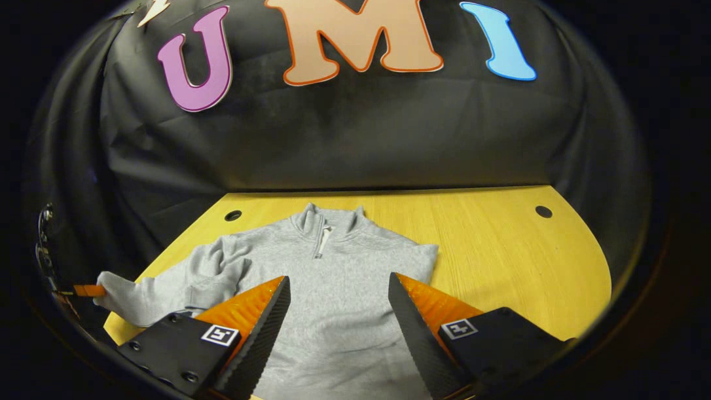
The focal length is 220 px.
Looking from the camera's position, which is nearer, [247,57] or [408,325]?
[408,325]

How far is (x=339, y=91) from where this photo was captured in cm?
41.1

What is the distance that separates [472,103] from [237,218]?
0.720 meters

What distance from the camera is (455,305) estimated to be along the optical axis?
0.095 metres

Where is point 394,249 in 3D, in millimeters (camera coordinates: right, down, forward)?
(69, 98, 352)

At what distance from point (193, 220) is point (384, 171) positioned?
0.719m

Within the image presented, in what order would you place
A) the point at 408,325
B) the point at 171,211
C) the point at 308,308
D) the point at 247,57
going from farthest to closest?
the point at 171,211 → the point at 247,57 → the point at 308,308 → the point at 408,325

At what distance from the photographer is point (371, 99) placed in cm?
42.3

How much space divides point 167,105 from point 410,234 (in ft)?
2.543

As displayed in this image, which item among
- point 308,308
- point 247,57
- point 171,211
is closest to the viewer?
point 308,308

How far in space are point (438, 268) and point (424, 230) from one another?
11.0 centimetres

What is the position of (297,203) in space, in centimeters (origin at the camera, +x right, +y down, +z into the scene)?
(-16.3, 1.3, 57.9)

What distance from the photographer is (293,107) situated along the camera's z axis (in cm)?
43.3

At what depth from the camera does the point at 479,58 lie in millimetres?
333

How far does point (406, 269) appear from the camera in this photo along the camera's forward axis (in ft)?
1.005

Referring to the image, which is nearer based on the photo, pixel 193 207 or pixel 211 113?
pixel 211 113

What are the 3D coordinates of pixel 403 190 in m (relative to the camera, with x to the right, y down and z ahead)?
(0.135, -0.030, 0.578)

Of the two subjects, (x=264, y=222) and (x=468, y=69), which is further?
(x=264, y=222)

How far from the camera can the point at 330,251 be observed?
38.8 cm

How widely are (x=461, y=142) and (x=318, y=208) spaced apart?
41.0cm

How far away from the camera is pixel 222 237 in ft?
1.346

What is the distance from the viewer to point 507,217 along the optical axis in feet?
1.357

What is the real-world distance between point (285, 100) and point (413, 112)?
299 mm
